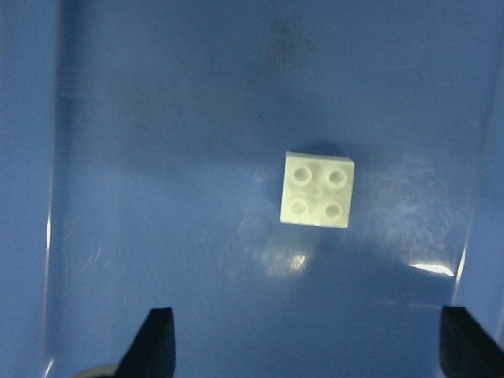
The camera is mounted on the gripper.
tcp to the blue tray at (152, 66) along the approach axis, how far
6.1 centimeters ahead.
how to center the jaws on the blue tray? left or right, up or down, how much
Correction is 7.2 centimeters left and 9.6 centimeters up.
